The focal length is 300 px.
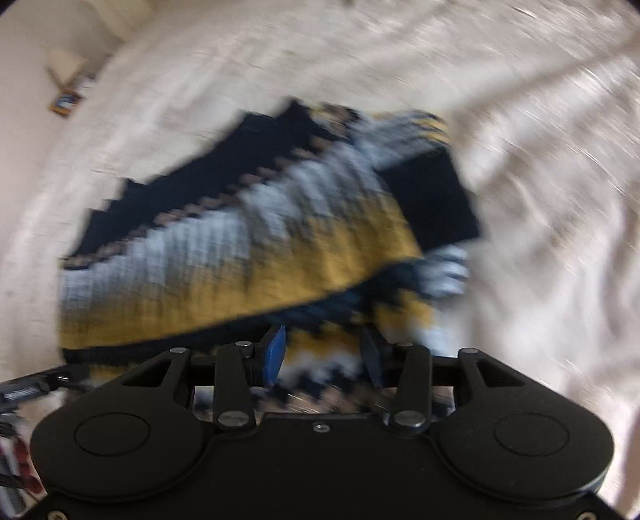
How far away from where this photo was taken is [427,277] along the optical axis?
5.72 inches

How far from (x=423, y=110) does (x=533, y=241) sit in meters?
0.125

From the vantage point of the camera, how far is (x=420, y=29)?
0.794ft

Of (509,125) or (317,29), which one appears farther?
(317,29)

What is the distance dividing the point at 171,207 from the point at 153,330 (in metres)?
0.110

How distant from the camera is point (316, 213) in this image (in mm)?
183

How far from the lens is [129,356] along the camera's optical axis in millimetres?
196

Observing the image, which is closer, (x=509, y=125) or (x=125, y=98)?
(x=509, y=125)

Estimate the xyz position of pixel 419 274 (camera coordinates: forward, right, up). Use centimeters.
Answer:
(14.7, 4.9, -0.6)

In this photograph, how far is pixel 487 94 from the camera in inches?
7.19

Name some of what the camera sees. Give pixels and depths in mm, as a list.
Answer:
- navy sleeve (432,199): 160 mm

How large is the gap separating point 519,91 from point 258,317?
0.259m

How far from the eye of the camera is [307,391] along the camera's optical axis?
0.473 feet

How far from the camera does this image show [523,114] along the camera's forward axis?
164 mm

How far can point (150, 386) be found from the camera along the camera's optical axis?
7.2cm

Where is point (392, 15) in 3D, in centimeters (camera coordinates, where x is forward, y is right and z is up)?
(27.1, 8.6, 31.0)

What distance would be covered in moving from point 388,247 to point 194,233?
14.6cm

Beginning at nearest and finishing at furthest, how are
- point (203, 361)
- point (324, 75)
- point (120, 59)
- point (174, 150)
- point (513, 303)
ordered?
1. point (203, 361)
2. point (513, 303)
3. point (324, 75)
4. point (174, 150)
5. point (120, 59)
